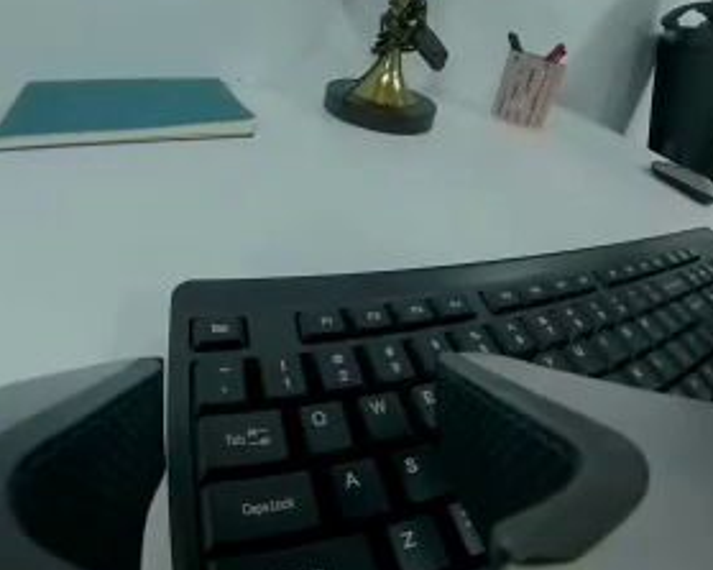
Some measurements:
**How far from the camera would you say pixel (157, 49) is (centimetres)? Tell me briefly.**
The range from the camera to pixel (157, 49) is 31.8 cm.

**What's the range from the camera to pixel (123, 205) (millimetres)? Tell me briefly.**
The z-distance from the camera to pixel (123, 205) is 199 mm.

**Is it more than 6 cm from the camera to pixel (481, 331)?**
yes

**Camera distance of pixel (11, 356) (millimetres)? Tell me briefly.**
The estimated depth of pixel (11, 356) from the camera is 121 mm.

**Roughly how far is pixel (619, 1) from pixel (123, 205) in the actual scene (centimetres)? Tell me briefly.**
A straight line from pixel (619, 1) to pixel (123, 205) would be 101.7 cm long.

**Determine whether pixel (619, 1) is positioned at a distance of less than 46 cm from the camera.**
no

